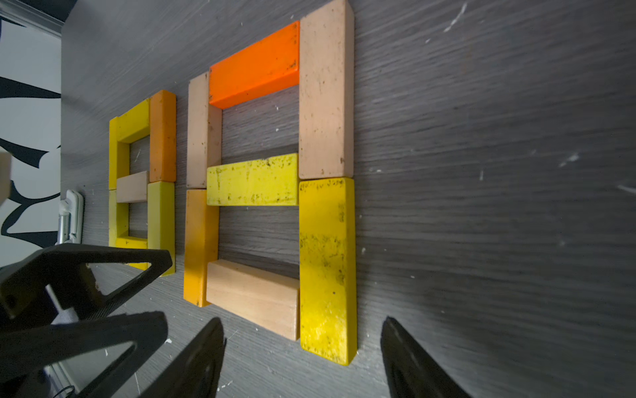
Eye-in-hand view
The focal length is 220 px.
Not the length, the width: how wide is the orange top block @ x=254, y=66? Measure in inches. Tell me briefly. The orange top block @ x=254, y=66 is approximately 1.3in in width.
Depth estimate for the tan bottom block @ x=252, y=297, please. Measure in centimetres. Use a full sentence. The distance between the lens and the tan bottom block @ x=252, y=297 is 15.3cm.
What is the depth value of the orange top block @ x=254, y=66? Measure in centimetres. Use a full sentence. The estimated depth of the orange top block @ x=254, y=66 from the camera is 15.3cm.
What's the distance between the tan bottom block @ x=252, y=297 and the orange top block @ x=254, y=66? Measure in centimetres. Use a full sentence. The vector from the tan bottom block @ x=252, y=297 to the orange top block @ x=254, y=66 has a length of 14.8cm.
